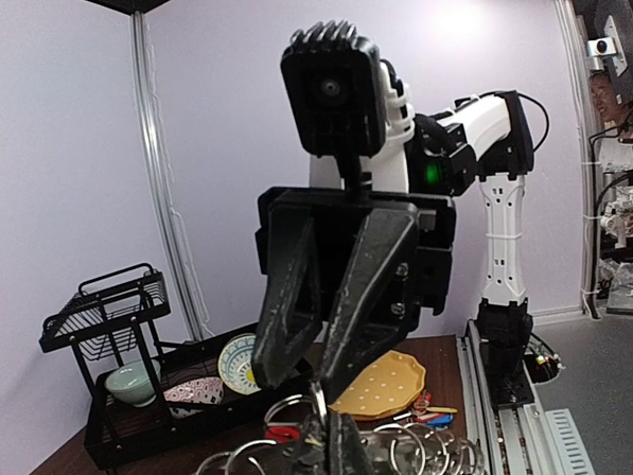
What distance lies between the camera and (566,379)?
0.461m

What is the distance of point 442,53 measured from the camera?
633 mm

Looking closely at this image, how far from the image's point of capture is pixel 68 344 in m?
0.389

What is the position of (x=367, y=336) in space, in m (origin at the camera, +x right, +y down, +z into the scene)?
(0.023, 0.044, 0.153)

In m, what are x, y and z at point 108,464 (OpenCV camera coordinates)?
(-0.325, 0.348, 0.410)

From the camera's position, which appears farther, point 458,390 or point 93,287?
point 93,287

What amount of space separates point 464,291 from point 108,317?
750mm

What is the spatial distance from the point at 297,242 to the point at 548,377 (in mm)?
568

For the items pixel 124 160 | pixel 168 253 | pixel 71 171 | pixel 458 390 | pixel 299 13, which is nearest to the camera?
pixel 458 390

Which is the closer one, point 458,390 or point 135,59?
point 458,390

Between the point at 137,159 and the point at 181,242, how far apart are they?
25.4 cm

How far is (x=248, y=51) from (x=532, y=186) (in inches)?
27.49

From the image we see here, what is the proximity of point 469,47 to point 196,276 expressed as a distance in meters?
0.872

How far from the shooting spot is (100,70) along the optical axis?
27.94 inches

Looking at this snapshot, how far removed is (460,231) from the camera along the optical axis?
67.9 cm

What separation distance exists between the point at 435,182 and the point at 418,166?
1.8 cm

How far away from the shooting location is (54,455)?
0.455m

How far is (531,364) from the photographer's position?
20.80 inches

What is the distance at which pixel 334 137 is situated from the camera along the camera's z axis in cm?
13.8

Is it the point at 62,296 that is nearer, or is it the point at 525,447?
the point at 525,447

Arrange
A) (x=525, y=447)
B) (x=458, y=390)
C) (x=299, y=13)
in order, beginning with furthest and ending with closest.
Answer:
1. (x=299, y=13)
2. (x=458, y=390)
3. (x=525, y=447)

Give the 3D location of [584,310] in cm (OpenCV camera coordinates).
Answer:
(59.9, 16.0, 63.0)

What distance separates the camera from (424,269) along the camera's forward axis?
0.168 meters
